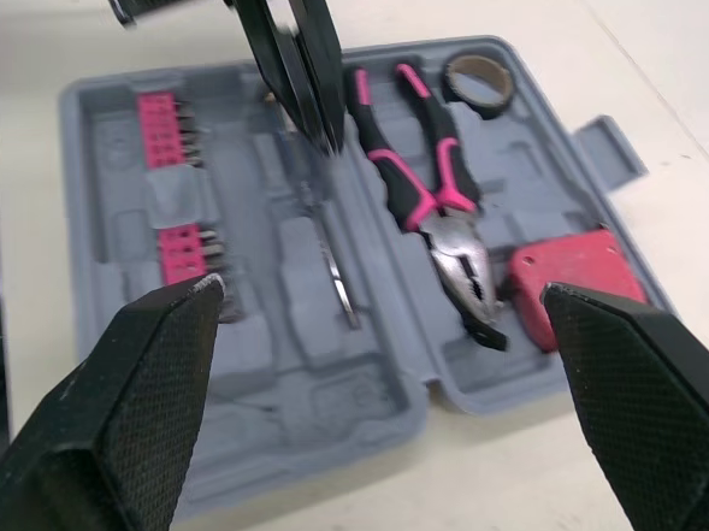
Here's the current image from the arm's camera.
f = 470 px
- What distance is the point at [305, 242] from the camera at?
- Roughly 204 mm from the viewpoint.
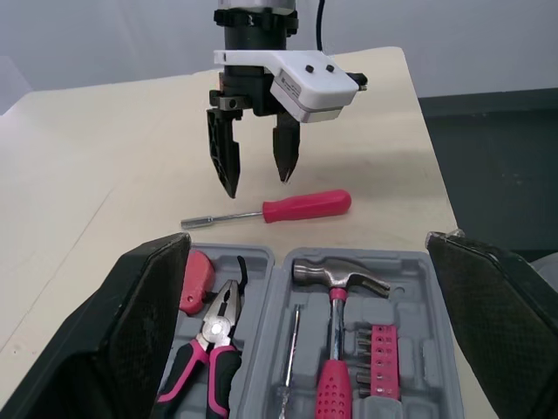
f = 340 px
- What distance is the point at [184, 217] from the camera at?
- Roughly 362 mm from the viewpoint.
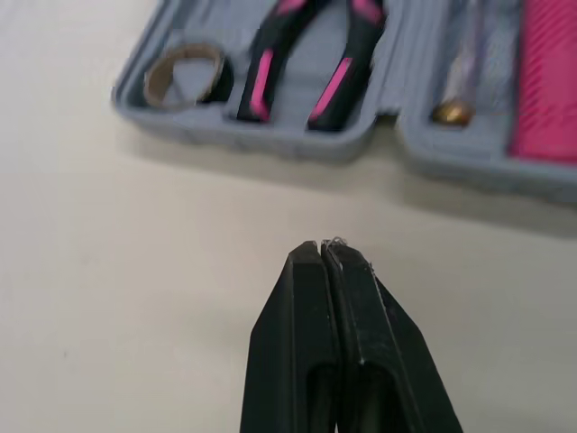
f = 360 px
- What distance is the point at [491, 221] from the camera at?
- Roughly 118 mm from the viewpoint.
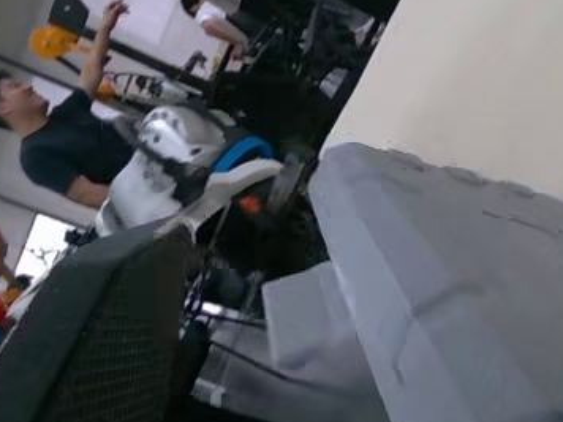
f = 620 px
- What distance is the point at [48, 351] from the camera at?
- Roughly 63 mm from the viewpoint.
